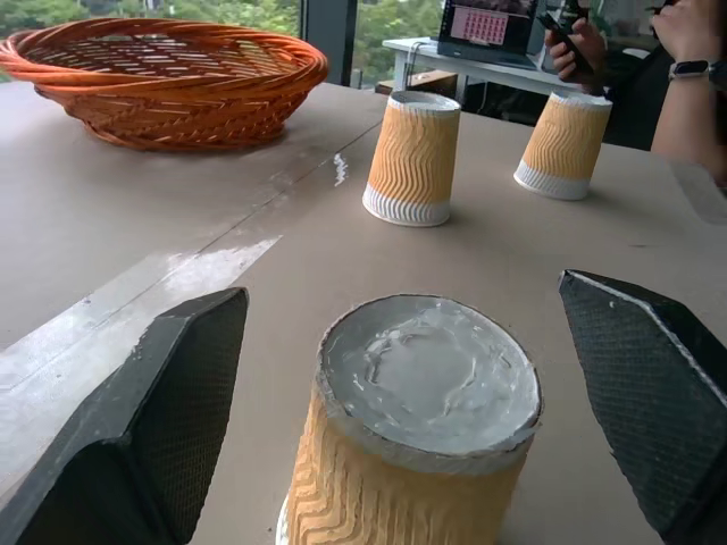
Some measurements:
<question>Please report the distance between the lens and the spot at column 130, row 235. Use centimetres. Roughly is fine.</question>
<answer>The camera is 28cm from the spot at column 130, row 235.</answer>
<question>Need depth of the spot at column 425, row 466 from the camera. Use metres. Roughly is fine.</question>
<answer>Somewhere near 0.09m.</answer>
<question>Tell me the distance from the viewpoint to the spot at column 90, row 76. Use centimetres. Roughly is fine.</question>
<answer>The camera is 31cm from the spot at column 90, row 76.</answer>
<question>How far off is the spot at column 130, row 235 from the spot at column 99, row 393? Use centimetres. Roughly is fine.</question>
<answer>Around 24cm, point to point.</answer>
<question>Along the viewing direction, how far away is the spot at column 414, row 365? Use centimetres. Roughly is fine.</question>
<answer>Looks like 11cm.</answer>
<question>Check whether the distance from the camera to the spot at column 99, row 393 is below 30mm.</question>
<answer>No</answer>
